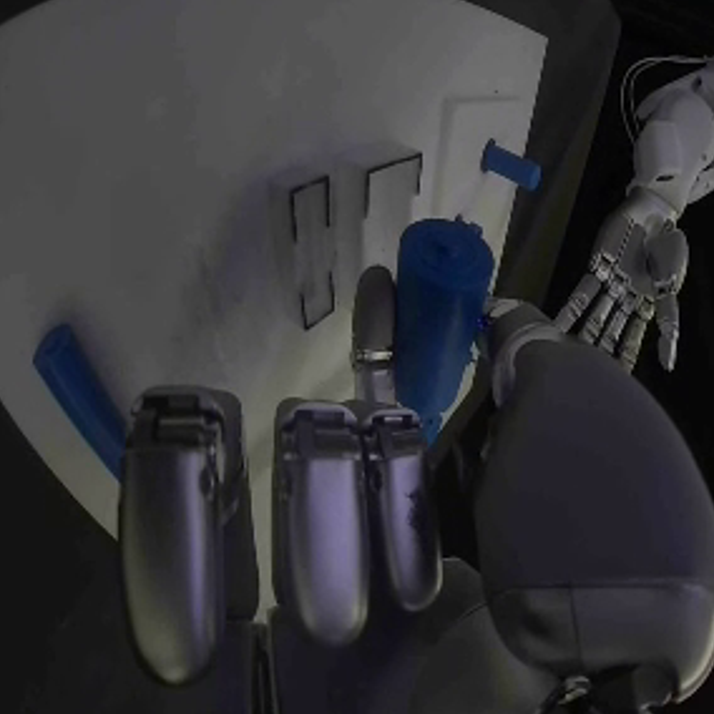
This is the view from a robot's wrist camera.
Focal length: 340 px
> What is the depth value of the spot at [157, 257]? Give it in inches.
Looks like 4 in.
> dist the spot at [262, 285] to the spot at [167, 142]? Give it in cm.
I get 6 cm.
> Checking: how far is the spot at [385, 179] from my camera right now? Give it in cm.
16 cm, roughly.
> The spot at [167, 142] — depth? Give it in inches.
It's about 3 in away.
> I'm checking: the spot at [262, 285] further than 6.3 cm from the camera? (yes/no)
Yes
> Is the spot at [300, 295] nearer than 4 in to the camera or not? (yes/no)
No
